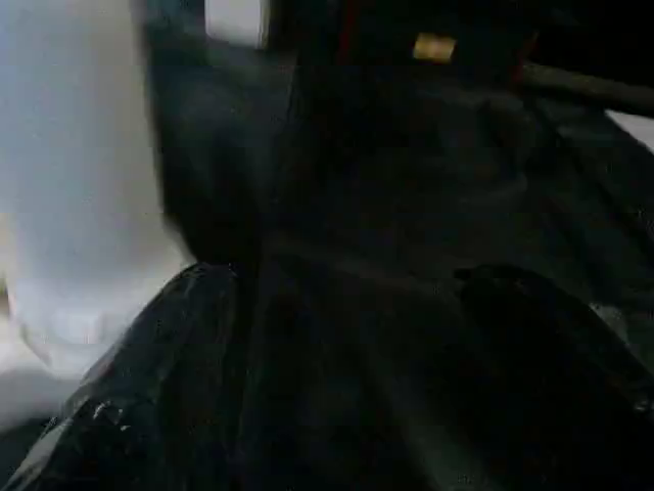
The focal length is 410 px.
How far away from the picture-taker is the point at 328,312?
215mm

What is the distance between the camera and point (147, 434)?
0.054 m

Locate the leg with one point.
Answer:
(83, 205)

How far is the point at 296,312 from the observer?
0.215 meters

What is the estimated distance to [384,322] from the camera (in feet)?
0.729

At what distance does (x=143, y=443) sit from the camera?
0.175ft

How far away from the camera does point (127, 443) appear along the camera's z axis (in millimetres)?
52
